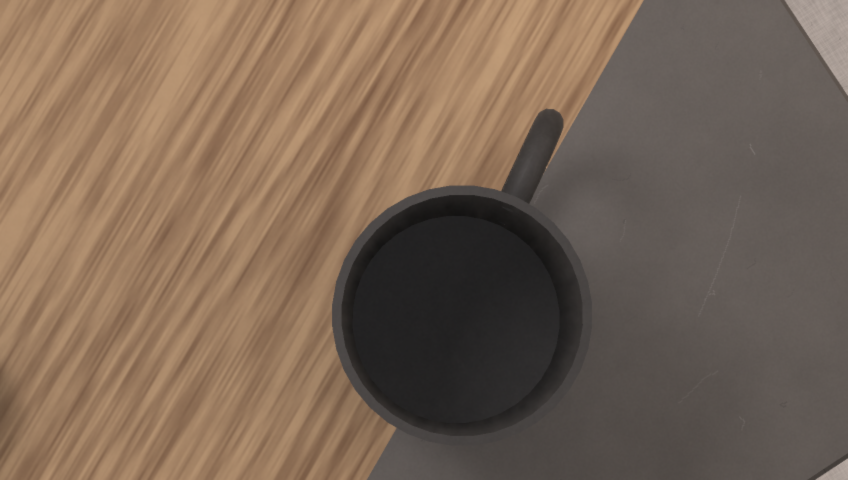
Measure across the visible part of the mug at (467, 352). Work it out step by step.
Actual size ~ 8.2 cm
Opposite edges: (442, 187), (482, 443)
Size in the image = sqrt((482 - 442)**2 + (443 - 187)**2) = 259 px
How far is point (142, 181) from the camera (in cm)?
72.7
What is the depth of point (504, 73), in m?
0.730
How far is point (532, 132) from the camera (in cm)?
64.1
